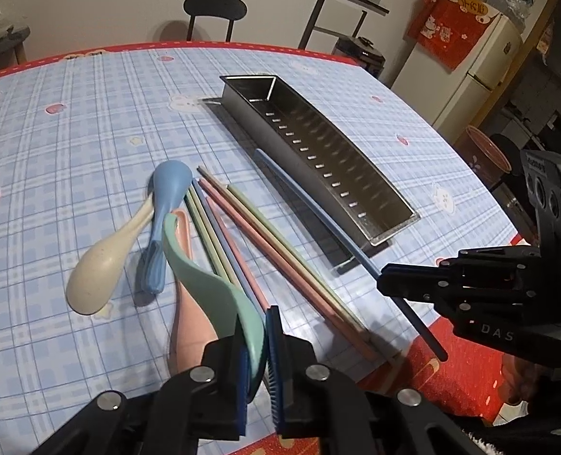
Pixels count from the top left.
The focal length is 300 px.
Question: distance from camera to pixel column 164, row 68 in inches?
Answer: Roughly 16.0 inches from the viewpoint.

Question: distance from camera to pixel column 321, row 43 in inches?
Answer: Roughly 58.8 inches from the viewpoint.

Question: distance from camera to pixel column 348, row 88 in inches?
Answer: Roughly 22.9 inches from the viewpoint.

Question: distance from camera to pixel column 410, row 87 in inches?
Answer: Roughly 69.2 inches from the viewpoint.

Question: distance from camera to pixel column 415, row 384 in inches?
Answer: Roughly 8.7 inches from the viewpoint.

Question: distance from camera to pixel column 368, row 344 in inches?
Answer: Roughly 9.0 inches from the viewpoint.

